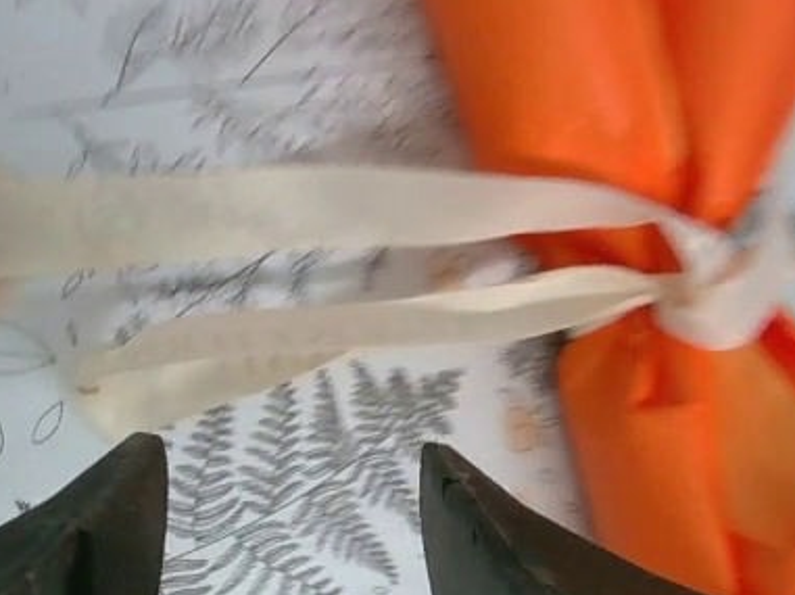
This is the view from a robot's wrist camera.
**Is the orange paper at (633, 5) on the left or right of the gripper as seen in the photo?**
Right

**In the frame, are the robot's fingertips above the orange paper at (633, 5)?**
No

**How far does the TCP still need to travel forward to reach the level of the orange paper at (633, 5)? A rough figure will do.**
13 cm

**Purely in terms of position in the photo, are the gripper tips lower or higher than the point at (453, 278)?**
Lower

